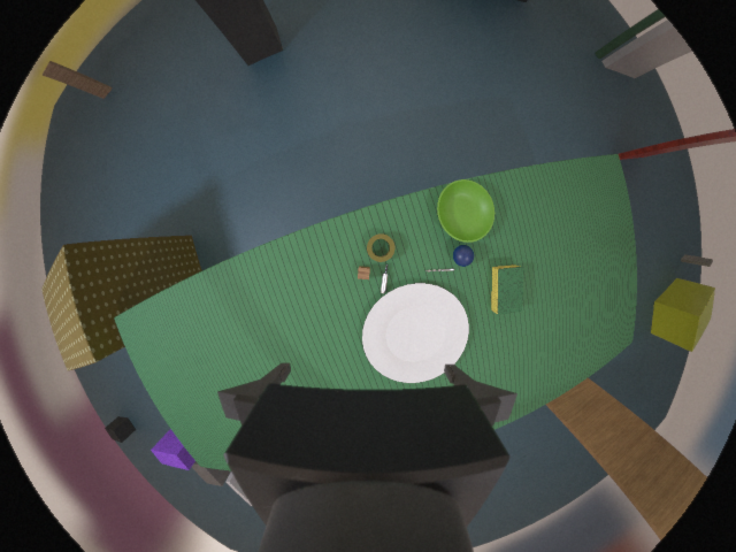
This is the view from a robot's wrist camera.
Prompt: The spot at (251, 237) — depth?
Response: 1.122 m.

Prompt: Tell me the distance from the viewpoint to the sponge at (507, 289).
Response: 0.418 m.

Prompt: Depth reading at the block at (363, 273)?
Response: 0.430 m.

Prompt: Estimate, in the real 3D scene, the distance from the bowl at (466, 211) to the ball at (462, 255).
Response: 0.091 m.

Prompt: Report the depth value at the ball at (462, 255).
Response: 0.404 m.

